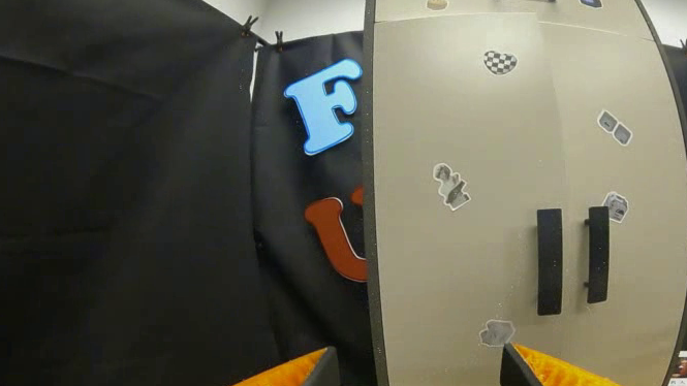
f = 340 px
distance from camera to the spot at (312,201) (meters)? 1.069
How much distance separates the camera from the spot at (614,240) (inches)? 13.5
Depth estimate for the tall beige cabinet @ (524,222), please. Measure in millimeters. 379
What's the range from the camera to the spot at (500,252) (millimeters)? 385
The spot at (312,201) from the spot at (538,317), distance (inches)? 31.8
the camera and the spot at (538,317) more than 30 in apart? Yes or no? no
